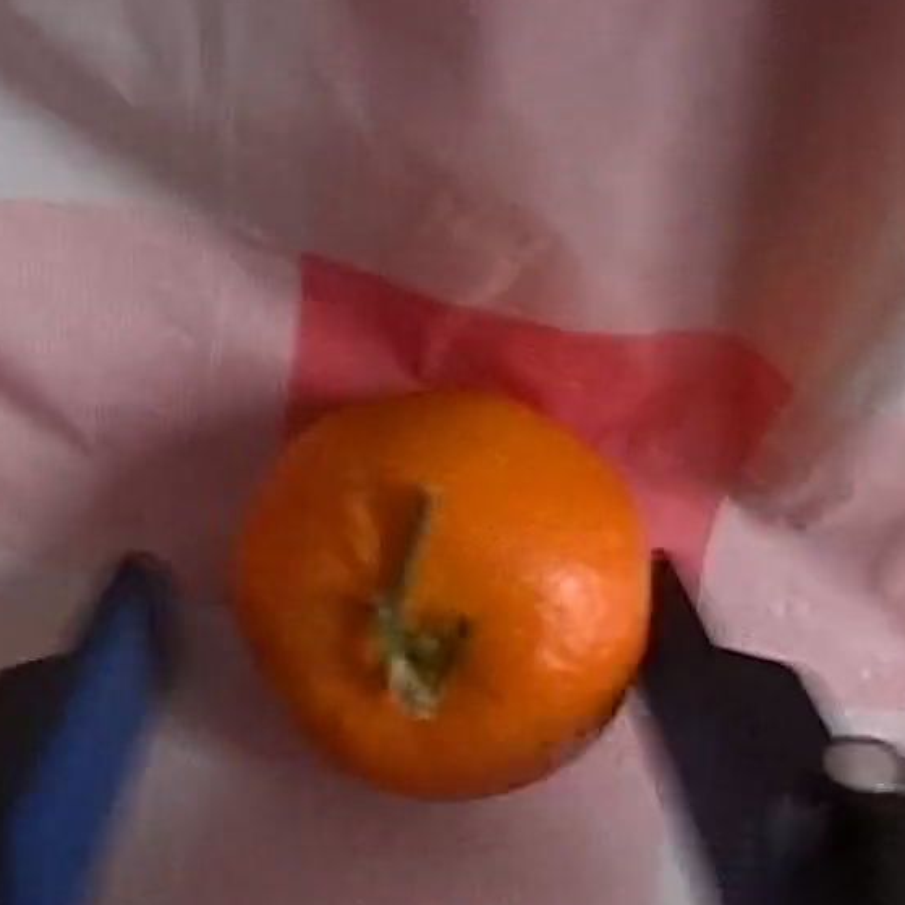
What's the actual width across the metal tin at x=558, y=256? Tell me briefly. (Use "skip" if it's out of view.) skip
